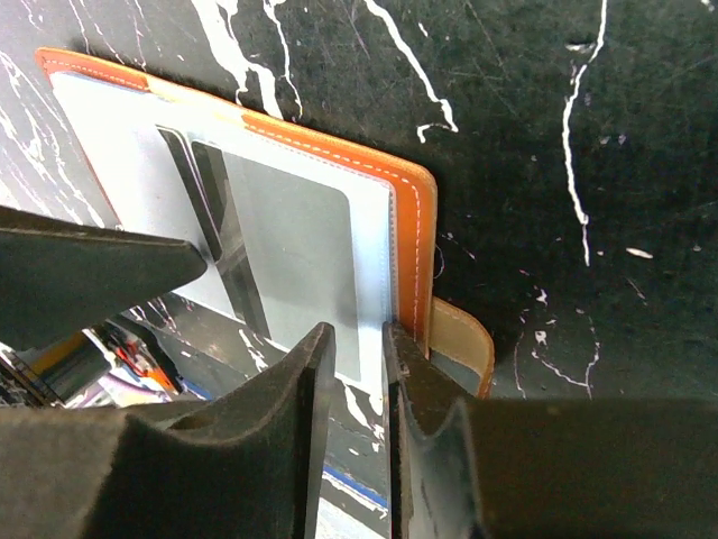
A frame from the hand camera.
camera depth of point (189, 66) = 14.0 cm.
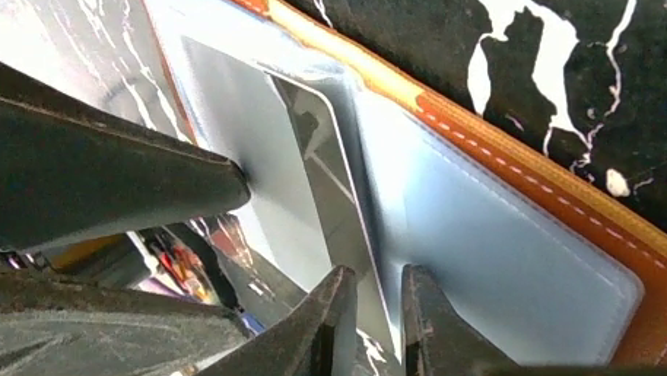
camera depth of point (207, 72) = 15.9 cm.
